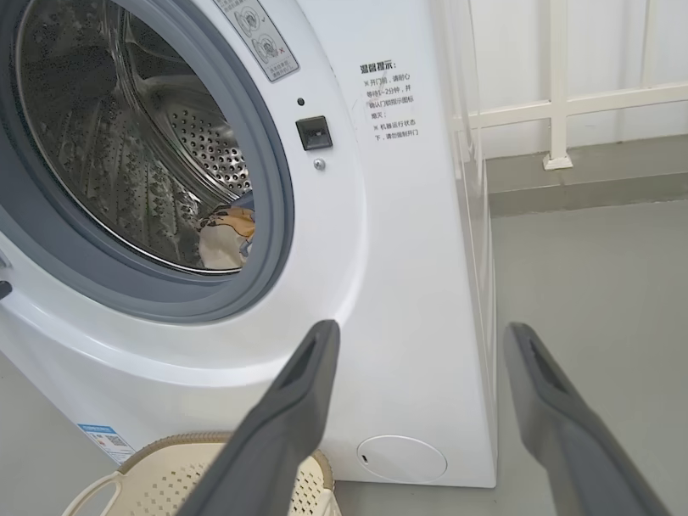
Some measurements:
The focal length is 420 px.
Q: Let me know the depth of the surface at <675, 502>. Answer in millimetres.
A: 391 millimetres.
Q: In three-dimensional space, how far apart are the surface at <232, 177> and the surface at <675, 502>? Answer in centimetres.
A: 78.9 centimetres.
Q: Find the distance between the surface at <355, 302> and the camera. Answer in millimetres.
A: 352 millimetres.
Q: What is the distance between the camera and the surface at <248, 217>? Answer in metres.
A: 0.616 metres.
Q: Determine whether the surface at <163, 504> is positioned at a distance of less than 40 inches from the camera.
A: Yes.
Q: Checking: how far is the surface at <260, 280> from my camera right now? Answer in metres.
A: 0.396 metres.
